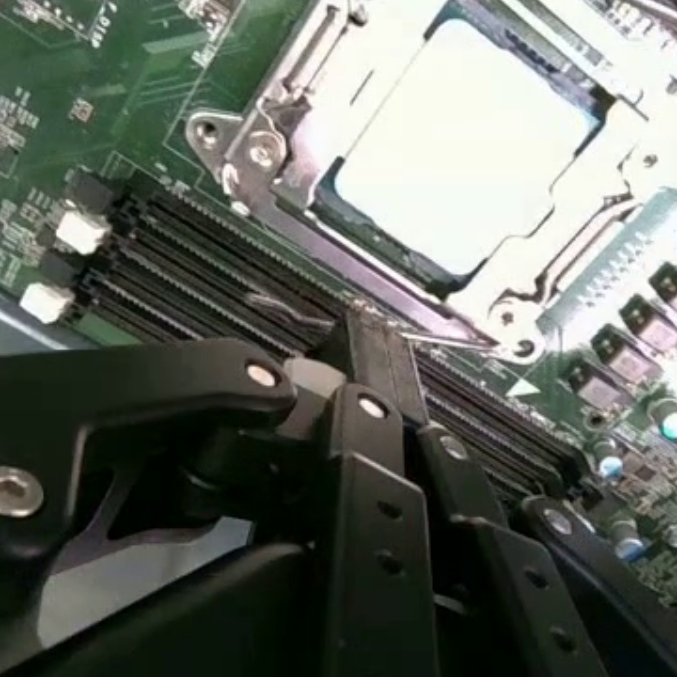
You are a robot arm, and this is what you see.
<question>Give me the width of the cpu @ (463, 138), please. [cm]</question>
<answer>4.3</answer>
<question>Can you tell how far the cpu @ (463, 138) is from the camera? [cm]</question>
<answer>15.8</answer>
